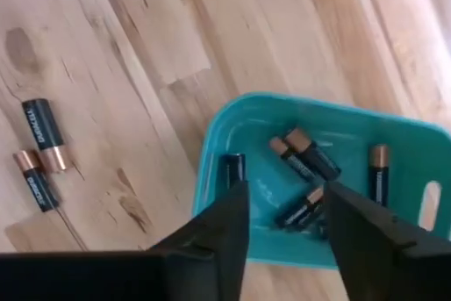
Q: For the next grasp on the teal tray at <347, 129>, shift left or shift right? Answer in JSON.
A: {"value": "right"}
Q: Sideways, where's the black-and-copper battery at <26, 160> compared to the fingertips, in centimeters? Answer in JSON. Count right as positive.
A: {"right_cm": -16.8}
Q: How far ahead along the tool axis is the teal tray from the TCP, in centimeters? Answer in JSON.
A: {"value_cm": 10.2}
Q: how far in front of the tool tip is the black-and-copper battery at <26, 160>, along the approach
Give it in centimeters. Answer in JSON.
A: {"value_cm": 7.4}
